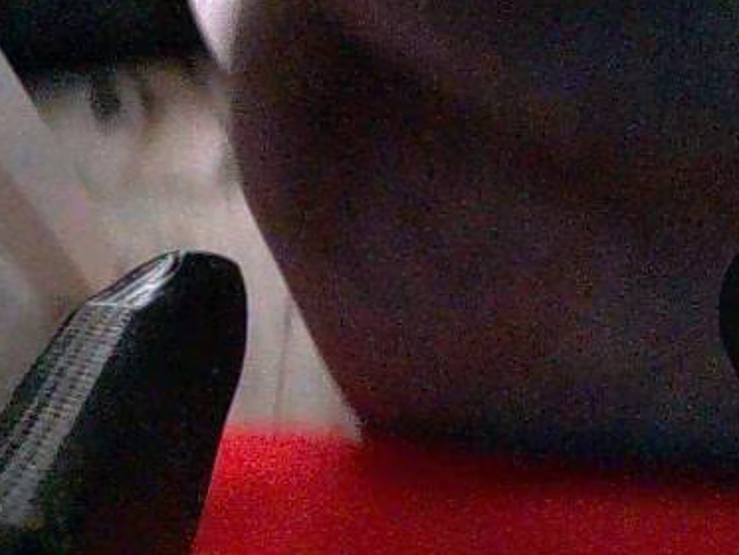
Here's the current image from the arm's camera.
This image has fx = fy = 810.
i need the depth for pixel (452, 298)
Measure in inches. It's 6.9 in away.
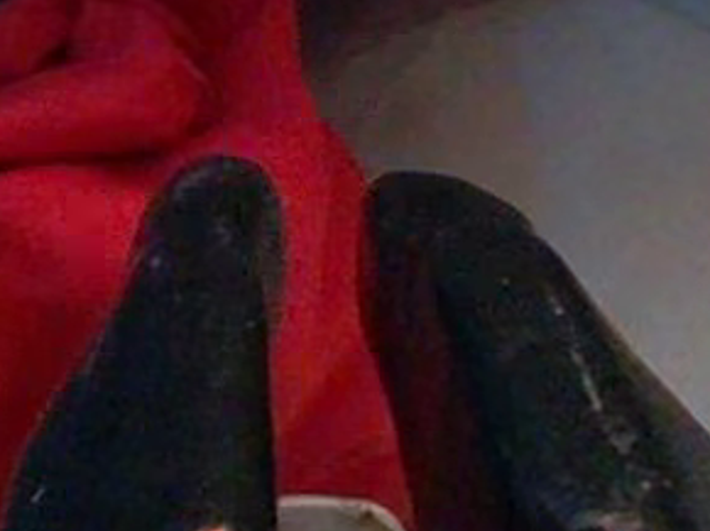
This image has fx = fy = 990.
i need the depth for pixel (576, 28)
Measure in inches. It's 18.3 in away.
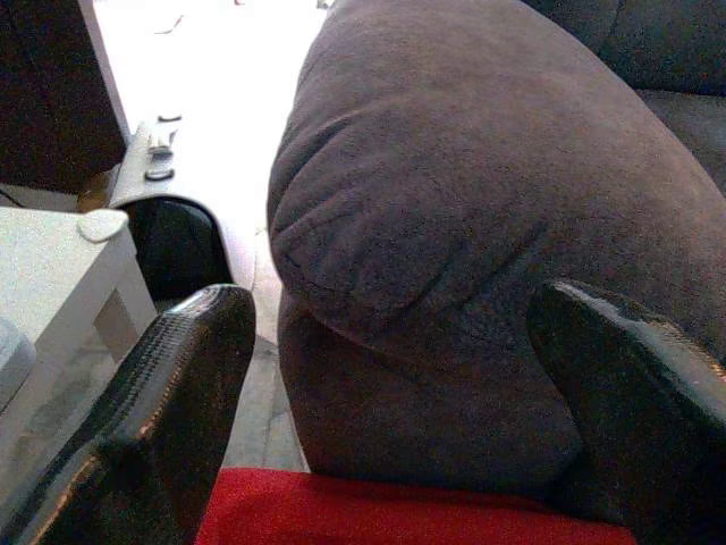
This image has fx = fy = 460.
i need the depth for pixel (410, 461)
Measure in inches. It's 12.7 in away.
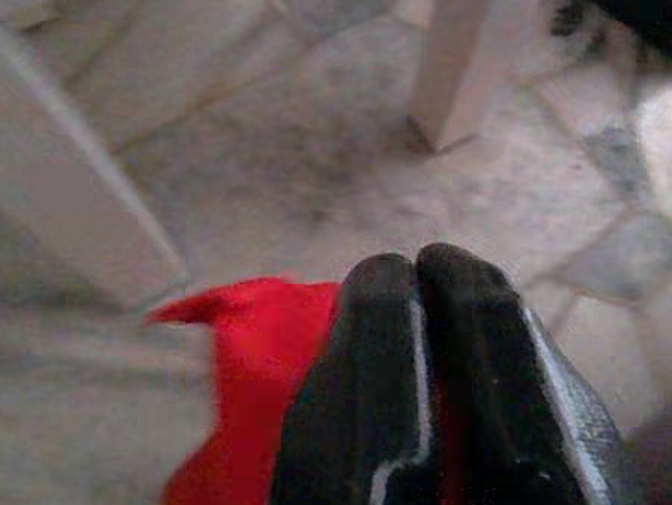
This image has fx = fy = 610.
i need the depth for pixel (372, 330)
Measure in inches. It's 2.6 in away.
